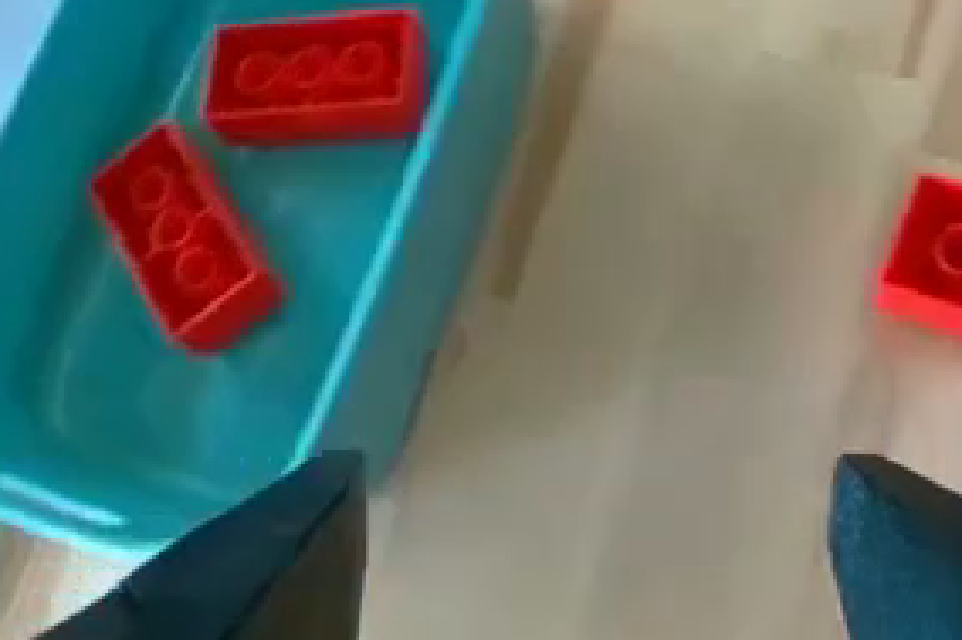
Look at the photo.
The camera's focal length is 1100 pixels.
Is a finger opening of 2 cm wide enough for the small red block at [208, 279]?
Answer: No
Versus the teal bin at [11, 391], is the red cube at [953, 286] further right or further left in the image?
Answer: Right
Which lateral direction should the small red block at [208, 279] be displaced in so that it is horizontally centred in the frame, the camera remaining stationary?
Answer: Right
With respect to the picture, does the teal bin at [11, 391] head down or up to reach the red cube at [953, 286]?
Answer: Up
The teal bin at [11, 391] stays where it is. Does the small red block at [208, 279] need to move up or down in the image to get there?
Answer: Down
